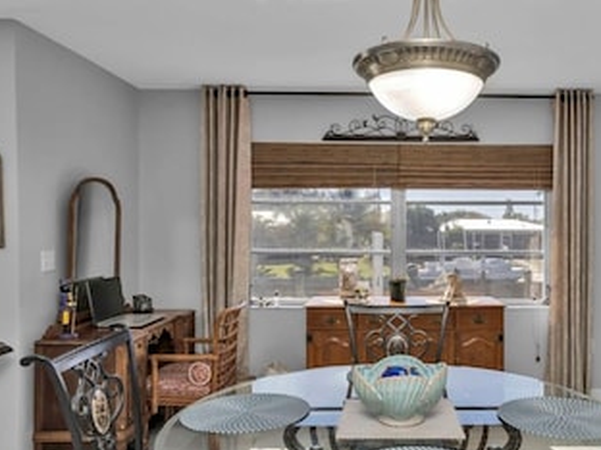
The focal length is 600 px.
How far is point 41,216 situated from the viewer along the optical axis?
379cm

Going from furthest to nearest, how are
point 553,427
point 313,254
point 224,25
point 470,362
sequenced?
point 313,254
point 470,362
point 224,25
point 553,427

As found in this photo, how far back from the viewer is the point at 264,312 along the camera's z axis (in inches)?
194

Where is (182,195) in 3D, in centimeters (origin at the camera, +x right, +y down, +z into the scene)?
(-91, -22, 506)

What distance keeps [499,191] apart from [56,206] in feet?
10.4

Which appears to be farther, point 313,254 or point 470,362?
point 313,254

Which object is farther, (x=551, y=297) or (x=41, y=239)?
(x=551, y=297)

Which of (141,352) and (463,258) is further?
(463,258)

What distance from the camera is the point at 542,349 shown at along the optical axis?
180 inches

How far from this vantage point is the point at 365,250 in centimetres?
495

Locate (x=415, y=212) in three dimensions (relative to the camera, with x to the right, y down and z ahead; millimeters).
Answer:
(958, -102, 4895)

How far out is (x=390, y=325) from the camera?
11.9ft

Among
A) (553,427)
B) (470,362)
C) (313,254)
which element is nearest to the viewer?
(553,427)

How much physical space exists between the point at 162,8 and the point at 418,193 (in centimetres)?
243

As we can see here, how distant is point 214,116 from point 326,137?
87 centimetres

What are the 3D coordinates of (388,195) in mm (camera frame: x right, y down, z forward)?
(739, -244, 4944)

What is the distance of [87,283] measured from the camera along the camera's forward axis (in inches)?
158

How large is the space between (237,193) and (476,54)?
3241 mm

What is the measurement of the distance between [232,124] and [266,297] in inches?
55.4

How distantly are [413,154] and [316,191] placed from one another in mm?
853

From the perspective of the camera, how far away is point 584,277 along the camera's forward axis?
173 inches

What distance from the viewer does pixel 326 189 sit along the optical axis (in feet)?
16.3

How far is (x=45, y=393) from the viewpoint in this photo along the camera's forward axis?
139 inches
